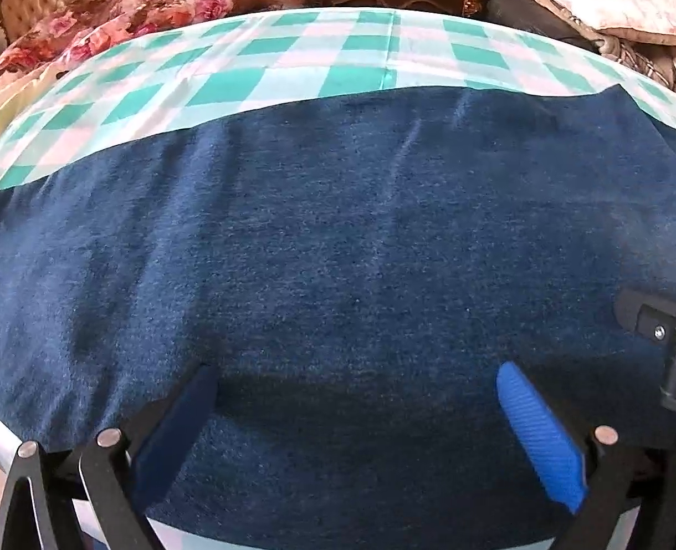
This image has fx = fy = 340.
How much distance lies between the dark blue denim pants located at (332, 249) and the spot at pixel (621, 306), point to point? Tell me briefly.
Around 4.9 in, point to point.
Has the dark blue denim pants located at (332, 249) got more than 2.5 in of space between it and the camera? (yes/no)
Yes
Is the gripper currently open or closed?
Open
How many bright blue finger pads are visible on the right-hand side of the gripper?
There is one bright blue finger pad on the right-hand side.
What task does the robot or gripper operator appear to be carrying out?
Handling or folding fabric
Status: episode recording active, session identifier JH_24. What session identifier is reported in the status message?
JH_24
